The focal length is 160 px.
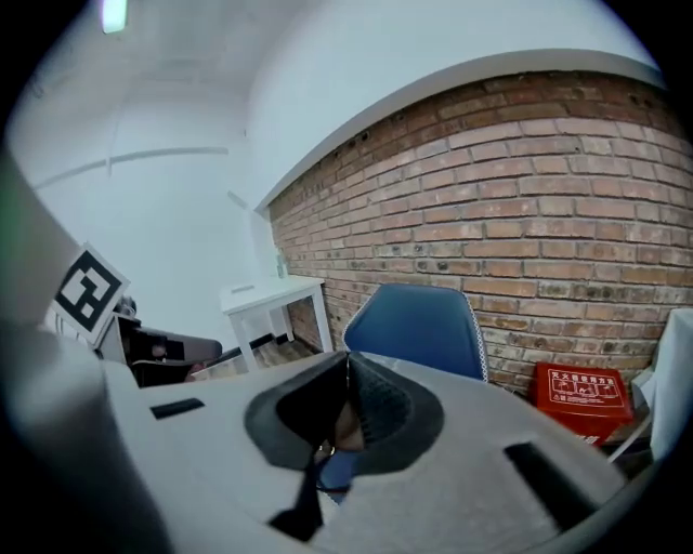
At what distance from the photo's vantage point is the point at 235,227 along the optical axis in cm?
135.6

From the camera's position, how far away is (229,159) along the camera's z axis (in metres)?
1.231

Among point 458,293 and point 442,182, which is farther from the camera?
point 442,182

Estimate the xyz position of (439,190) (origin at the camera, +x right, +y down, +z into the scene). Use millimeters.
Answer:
(301, -271, 463)

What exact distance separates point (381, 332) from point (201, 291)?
5.189 feet

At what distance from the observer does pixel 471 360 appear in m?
0.298

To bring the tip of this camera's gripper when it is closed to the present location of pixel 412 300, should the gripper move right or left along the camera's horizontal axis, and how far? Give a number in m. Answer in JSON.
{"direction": "right", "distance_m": 0.192}

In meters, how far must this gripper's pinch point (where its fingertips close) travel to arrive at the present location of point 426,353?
0.400

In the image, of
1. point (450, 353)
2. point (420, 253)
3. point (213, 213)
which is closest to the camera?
point (450, 353)

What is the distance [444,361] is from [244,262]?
1681mm

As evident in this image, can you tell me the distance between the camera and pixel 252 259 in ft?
4.798

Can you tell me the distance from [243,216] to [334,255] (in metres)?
1.154

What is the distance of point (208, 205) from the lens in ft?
3.851

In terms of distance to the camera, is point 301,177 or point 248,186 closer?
point 301,177

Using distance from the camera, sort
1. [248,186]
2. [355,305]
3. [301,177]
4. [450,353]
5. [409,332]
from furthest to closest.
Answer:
[248,186], [301,177], [355,305], [409,332], [450,353]

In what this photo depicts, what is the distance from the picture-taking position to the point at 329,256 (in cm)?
94.3

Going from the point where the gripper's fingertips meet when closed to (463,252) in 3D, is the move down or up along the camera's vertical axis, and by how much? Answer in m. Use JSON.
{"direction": "up", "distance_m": 0.119}

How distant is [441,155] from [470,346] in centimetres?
57.0

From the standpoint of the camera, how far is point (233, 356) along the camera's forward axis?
1351 mm

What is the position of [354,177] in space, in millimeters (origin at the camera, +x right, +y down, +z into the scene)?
(32, -439, 688)

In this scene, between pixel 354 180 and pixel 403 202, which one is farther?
pixel 354 180

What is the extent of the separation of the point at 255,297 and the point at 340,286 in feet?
1.561

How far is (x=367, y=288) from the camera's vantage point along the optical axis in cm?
78.3

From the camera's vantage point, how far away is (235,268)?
1.378m

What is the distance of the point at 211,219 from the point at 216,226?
0.084 metres

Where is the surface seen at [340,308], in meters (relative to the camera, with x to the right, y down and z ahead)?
(-0.043, 0.218, 0.976)

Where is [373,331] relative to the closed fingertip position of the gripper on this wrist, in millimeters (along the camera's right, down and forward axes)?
(91, 141, 411)
